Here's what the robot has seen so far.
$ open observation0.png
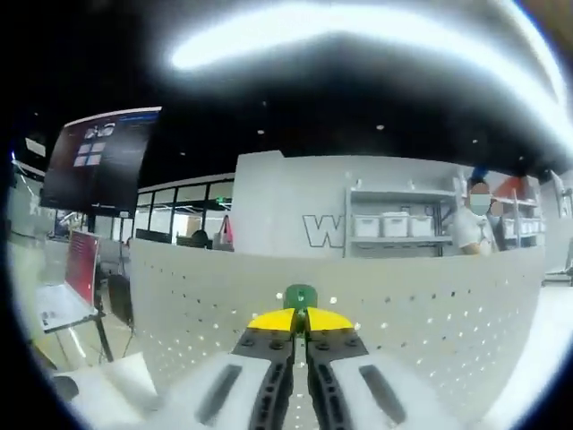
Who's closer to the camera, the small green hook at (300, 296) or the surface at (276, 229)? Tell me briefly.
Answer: The small green hook at (300, 296) is closer.
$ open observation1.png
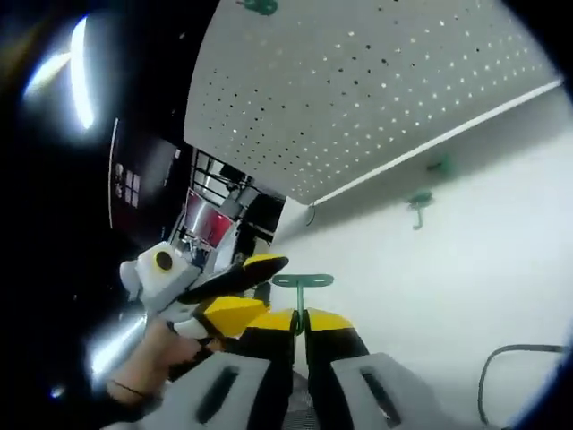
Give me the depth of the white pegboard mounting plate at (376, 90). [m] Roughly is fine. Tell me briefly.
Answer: Somewhere near 0.2 m.
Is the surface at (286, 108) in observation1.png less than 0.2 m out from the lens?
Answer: Nope
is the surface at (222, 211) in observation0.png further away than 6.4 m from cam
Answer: Nope
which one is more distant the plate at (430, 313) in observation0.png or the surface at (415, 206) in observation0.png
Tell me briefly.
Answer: Farther: the surface at (415, 206) in observation0.png
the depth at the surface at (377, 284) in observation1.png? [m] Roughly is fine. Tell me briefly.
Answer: Maybe 0.2 m.
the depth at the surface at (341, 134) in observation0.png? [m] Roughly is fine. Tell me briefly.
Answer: That's 2.5 m.
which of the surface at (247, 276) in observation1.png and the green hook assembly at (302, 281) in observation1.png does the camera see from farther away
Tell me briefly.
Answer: The surface at (247, 276) in observation1.png lies farther out.
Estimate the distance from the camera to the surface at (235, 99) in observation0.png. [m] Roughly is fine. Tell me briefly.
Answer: That's 1.9 m.
